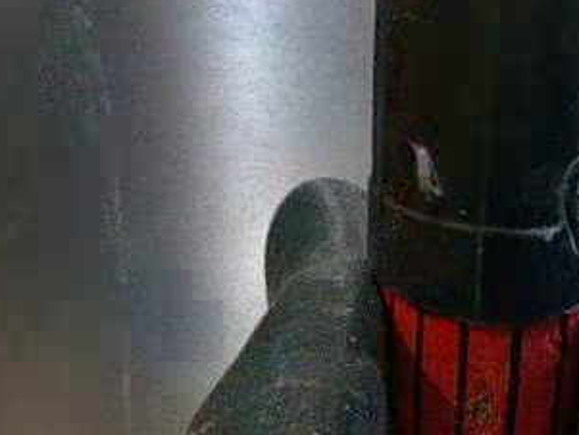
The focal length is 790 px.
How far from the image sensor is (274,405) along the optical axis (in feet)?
0.204

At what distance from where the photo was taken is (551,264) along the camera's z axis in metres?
0.065

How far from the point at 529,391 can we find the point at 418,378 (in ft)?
0.034

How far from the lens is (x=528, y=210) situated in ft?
0.207

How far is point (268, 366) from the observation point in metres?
0.067

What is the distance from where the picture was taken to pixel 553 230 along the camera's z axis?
6.4 centimetres

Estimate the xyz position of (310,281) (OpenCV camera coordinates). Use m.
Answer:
(0.002, 0.006, 0.078)

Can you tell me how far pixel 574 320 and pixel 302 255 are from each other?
1.18 inches

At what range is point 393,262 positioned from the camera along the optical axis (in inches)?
2.80

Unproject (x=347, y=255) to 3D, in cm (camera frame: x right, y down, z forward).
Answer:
(0.6, 0.4, 8.2)

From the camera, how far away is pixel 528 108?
0.061 m

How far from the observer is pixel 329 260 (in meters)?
0.082

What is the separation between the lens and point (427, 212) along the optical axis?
6.6 centimetres

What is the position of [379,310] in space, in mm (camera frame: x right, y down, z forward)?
(9, 9, 75)

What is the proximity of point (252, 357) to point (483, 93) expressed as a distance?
3.0 cm

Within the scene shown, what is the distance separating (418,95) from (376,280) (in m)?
0.021
